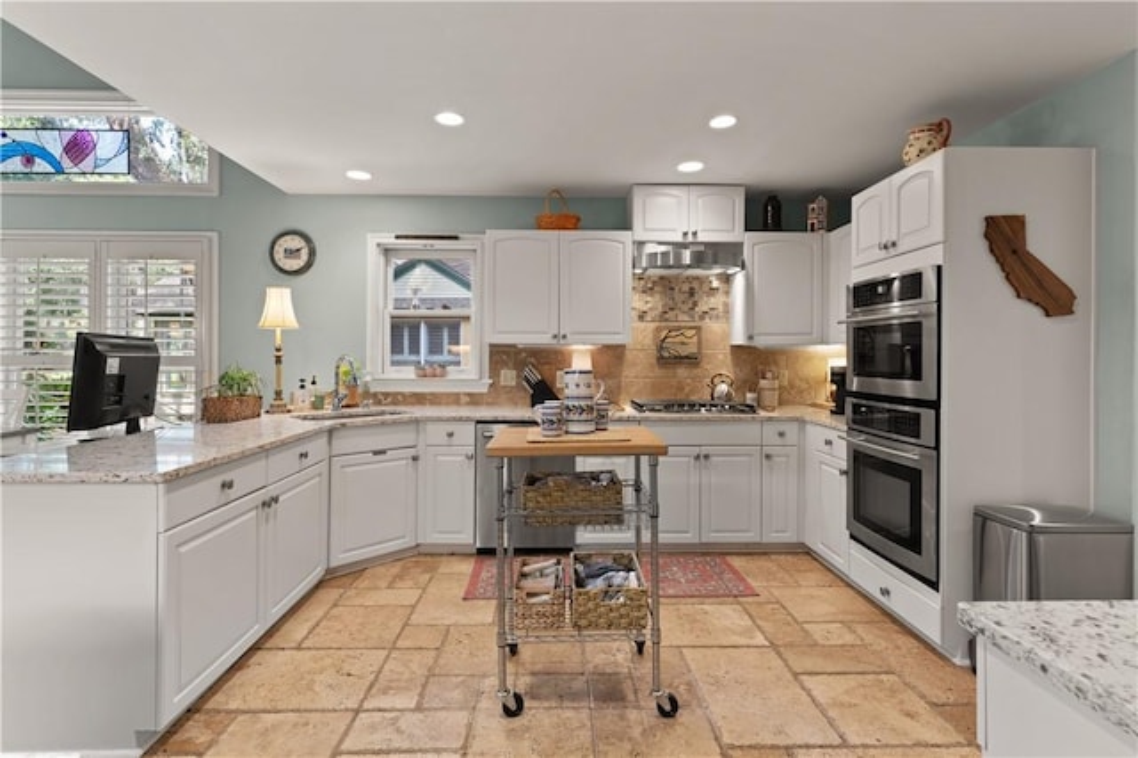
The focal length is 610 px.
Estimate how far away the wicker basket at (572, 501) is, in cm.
216.4
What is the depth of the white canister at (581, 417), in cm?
211.3
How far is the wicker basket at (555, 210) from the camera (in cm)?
416.4
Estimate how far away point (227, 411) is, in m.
3.12
